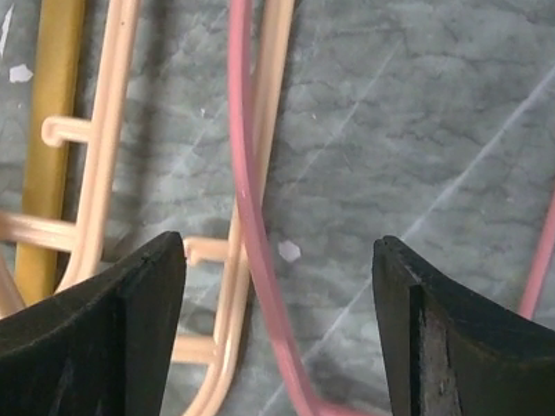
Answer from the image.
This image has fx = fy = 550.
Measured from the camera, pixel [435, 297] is 9.3 centimetres away.
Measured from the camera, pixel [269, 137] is 17.5 centimetres away.
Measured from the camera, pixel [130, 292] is 10.4 centimetres away.
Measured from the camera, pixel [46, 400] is 7.2 centimetres away.
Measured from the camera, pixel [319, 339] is 18.6 centimetres away.
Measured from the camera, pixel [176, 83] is 18.2 centimetres away.
